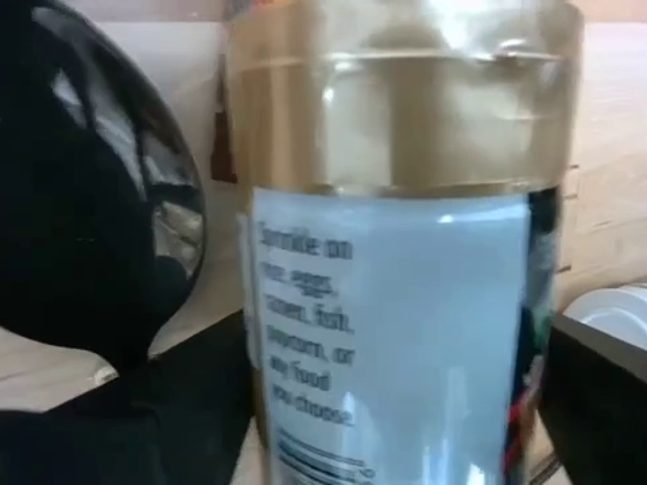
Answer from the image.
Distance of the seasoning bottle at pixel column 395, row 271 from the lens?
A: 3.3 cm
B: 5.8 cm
B
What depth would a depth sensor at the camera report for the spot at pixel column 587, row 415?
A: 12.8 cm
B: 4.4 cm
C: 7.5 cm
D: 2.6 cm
C
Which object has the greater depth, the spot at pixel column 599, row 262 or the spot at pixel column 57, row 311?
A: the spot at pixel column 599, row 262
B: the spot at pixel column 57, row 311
A
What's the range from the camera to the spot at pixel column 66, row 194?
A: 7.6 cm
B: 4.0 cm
A
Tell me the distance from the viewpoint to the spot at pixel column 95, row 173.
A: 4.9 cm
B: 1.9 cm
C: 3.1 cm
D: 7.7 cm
D
